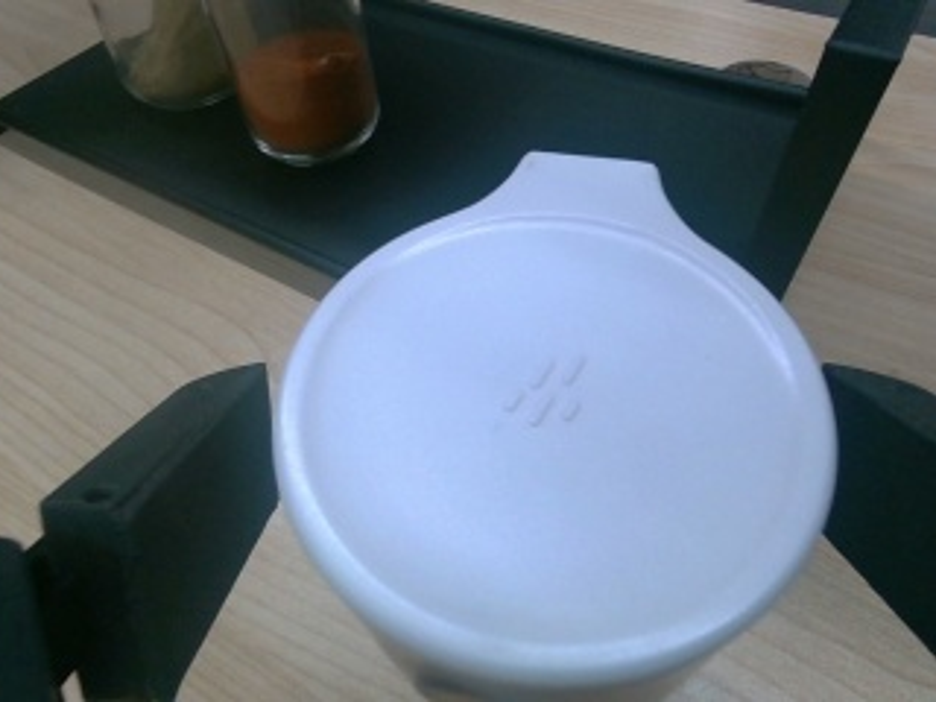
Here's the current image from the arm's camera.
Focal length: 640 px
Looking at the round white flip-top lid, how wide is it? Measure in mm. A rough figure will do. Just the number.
73
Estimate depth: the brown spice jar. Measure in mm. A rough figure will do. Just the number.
301
